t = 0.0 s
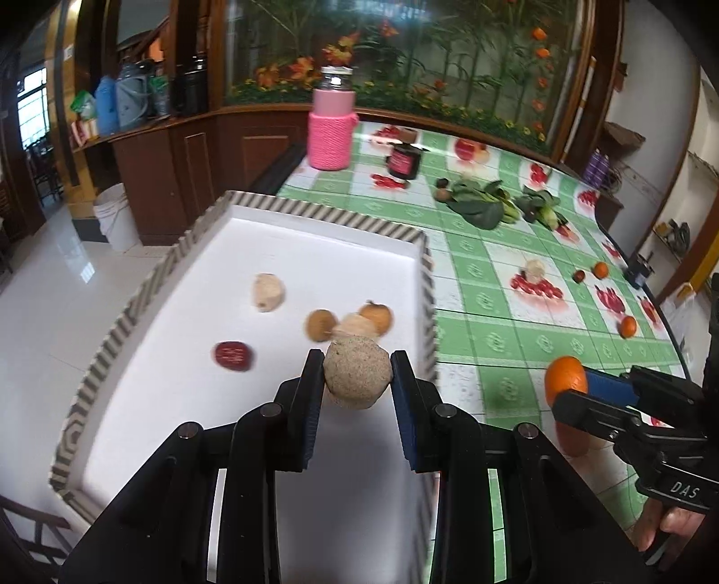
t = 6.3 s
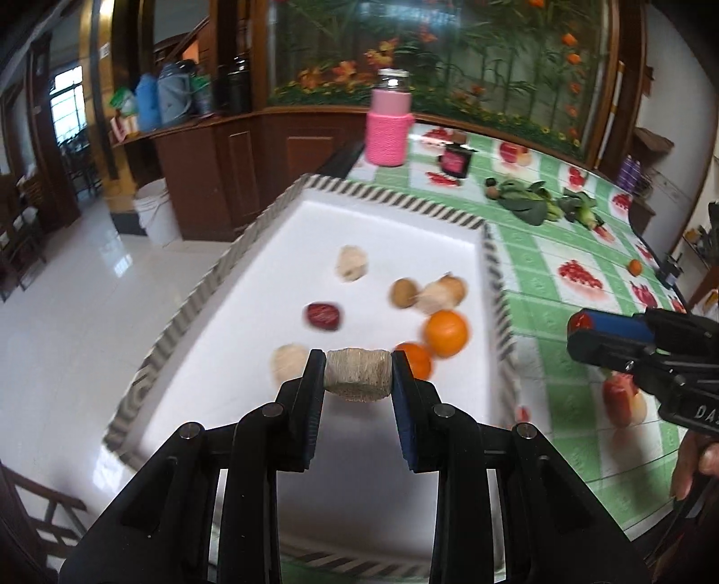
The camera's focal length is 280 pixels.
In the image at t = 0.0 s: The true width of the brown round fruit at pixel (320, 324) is 2.2 cm.
